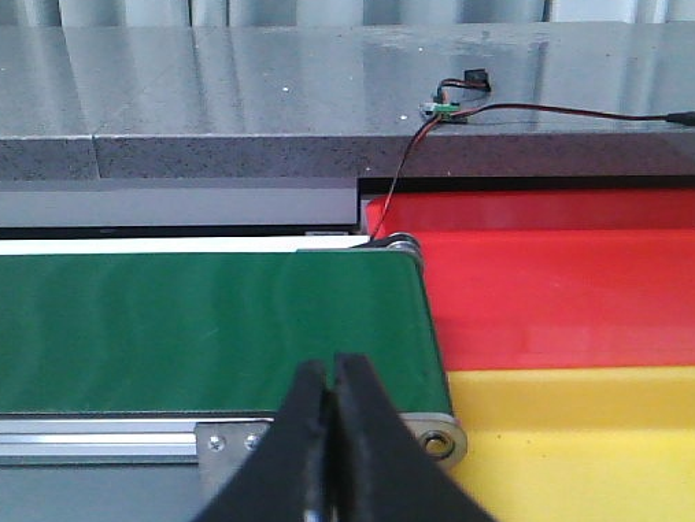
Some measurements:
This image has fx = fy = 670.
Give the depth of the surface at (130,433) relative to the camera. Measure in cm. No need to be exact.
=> 29 centimetres.
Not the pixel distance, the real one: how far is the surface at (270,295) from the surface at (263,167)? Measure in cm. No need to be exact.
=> 21 centimetres.
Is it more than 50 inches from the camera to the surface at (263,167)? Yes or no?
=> No.
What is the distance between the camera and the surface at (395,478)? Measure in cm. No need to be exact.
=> 8 centimetres.
